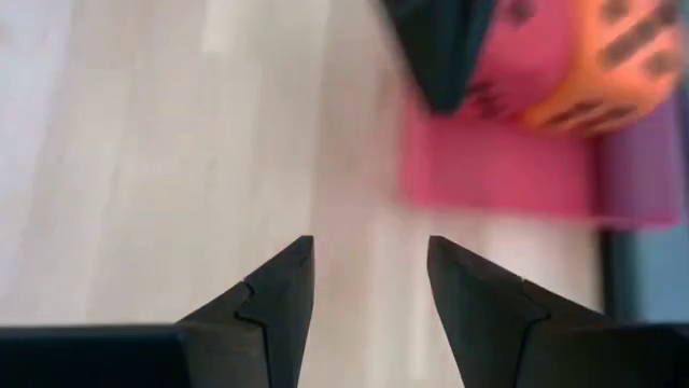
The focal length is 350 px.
What's the camera's distance to the point at (301, 166)? Tell me briefly.
Around 26.4 cm.
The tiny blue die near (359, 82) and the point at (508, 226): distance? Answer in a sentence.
This image doesn't seem to have a tiny blue die in it.
If I'm looking through this camera, how far away is the tray near (495, 162)? Tell me briefly.
28.9 cm or so.
